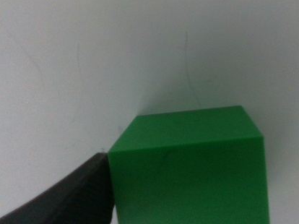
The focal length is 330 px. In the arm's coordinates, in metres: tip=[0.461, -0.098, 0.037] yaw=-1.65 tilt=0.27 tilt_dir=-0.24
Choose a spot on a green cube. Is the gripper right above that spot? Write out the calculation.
Green cube: pixel (189, 164)
Where the gripper would land: (211, 183)
Gap right in the image: about -0.009 m
Gap up in the image: about 0.011 m
Image right, in the arm's axes = (cos(yaw), sin(yaw)) = (cos(-1.65), sin(-1.65)) = (-0.079, -0.997)
Image up, in the arm's axes = (-sin(yaw), cos(yaw)) = (0.997, -0.079)
Move = gap right * image right + gap up * image up = -0.009 * (-0.079, -0.997) + 0.011 * (0.997, -0.079) = (0.012, 0.008) m
New position = tip + move = (0.461, -0.098) + (0.012, 0.008) = (0.473, -0.090) m
Distance to move = sqrt(0.012^2 + 0.008^2) = 0.014 m
Lined up (within 0.02 m)? 0.014 < 0.02, so yes
